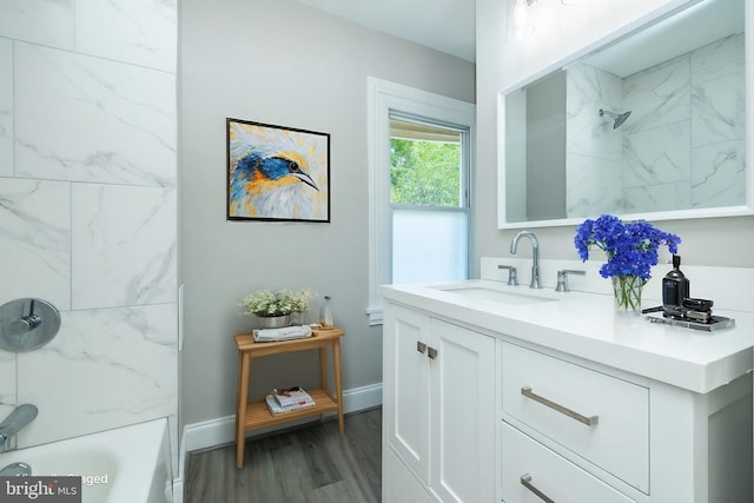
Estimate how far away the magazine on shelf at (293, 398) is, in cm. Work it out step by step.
Opposite edges: (275, 401), (311, 396)
Real span ≈ 20.3 cm
Span in the image = sqrt((311 - 275)^2 + (401 - 396)^2) = 36 px
Focal length ≈ 350 px
Depth = focal length * real span / span in the image = 350 * 20.3 / 36 = 197.4 cm
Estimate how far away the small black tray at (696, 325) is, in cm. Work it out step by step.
Opposite edges: (648, 321), (735, 323)
Real span ≈ 17.7 cm
Span in the image = sqrt((735 - 648)^2 + (323 - 321)^2) = 87 px
Depth = focal length * real span / span in the image = 350 * 17.7 / 87 = 71.2 cm
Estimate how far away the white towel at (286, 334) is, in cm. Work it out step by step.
Opposite edges: (252, 336), (312, 331)
Real span ≈ 31.8 cm
Span in the image = sqrt((312 - 252)^2 + (336 - 331)^2) = 60 px
Depth = focal length * real span / span in the image = 350 * 31.8 / 60 = 185.5 cm
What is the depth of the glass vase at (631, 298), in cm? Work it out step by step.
Opposite edges: (629, 276), (629, 314)
Real span ≈ 9.6 cm
Span in the image = 314 - 276 = 38 px
Depth = focal length * real span / span in the image = 350 * 9.6 / 38 = 88.4 cm
